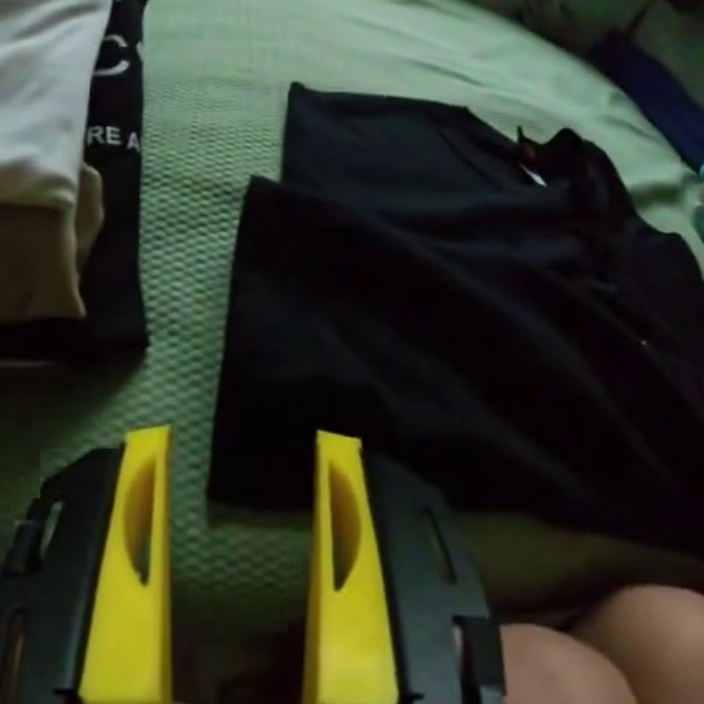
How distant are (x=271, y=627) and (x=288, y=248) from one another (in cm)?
26.7

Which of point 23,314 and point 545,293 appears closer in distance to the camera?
point 23,314

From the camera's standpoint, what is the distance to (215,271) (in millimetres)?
302

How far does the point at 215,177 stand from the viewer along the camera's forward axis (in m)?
0.334

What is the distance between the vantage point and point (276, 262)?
0.314 meters

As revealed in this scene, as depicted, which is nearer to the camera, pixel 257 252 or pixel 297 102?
pixel 257 252

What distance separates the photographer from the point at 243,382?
0.261 meters

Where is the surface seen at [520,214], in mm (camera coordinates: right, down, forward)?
(187, -154, 469)

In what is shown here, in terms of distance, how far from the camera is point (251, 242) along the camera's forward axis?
315 mm

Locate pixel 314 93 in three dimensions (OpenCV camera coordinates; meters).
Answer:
(-0.026, -0.284, 0.446)

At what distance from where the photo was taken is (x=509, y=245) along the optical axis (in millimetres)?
441

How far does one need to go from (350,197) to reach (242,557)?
0.995 ft

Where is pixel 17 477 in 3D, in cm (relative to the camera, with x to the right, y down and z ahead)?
(-19.1, 6.4, 19.3)

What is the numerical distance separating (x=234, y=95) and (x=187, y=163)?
132 mm

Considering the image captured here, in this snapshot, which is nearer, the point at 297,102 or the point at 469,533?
the point at 469,533

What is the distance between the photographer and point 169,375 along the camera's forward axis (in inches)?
10.02

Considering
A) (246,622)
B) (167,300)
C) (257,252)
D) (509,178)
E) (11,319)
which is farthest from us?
(509,178)

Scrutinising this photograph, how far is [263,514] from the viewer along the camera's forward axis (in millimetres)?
245

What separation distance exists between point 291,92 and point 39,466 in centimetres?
42.5

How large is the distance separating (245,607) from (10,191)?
0.266m

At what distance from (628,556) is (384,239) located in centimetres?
35.8

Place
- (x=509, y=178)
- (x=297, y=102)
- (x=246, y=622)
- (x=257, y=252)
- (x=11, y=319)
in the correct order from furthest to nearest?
(x=509, y=178)
(x=297, y=102)
(x=257, y=252)
(x=246, y=622)
(x=11, y=319)

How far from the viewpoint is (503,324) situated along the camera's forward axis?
351mm
